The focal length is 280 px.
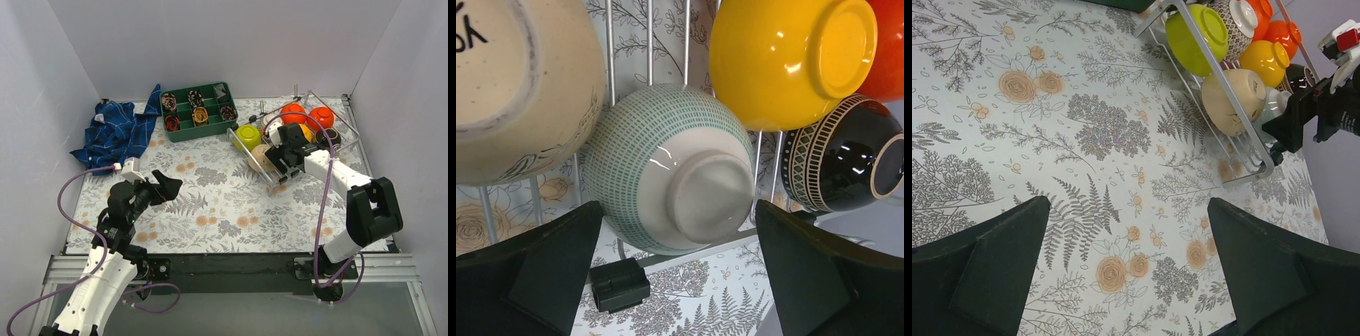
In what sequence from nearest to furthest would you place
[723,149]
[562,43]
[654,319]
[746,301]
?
[562,43]
[723,149]
[654,319]
[746,301]

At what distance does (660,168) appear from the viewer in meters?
0.131

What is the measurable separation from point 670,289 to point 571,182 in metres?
0.156

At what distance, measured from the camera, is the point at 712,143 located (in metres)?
0.138

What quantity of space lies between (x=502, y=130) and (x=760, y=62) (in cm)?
13.3

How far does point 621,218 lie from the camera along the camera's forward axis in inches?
5.60

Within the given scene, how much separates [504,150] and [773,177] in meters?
0.260

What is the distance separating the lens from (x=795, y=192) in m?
0.238

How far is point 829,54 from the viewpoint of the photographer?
147mm

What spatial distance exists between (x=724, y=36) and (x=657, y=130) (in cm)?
7.6

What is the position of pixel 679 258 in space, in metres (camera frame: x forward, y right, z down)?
(0.184, -0.001, 0.058)

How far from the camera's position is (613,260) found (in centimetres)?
24.1

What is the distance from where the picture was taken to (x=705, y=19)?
21.5cm

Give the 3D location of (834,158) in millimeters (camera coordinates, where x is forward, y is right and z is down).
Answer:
(208, 118, -10)

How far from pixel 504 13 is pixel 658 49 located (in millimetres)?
142

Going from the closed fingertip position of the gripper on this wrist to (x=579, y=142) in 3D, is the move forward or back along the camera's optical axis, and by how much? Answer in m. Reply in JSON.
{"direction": "back", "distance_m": 0.038}

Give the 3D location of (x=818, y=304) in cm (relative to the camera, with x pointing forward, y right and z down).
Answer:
(8.1, 4.1, 4.0)

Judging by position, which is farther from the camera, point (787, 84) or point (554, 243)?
point (787, 84)

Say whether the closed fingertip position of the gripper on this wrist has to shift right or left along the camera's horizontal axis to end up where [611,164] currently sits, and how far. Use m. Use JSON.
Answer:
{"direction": "left", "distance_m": 0.033}

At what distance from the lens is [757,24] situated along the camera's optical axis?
0.151 meters

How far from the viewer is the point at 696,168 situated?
0.422 feet

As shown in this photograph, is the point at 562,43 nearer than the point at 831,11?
Yes

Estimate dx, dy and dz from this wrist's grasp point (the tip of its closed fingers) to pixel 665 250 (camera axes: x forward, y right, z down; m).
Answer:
(0.008, -0.007, 0.026)

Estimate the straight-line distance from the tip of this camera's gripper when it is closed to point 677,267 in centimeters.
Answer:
15.2

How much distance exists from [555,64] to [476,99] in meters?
0.024

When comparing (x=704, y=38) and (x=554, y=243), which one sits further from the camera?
(x=704, y=38)

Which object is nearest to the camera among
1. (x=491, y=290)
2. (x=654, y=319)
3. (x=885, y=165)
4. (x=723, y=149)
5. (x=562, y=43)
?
(x=491, y=290)
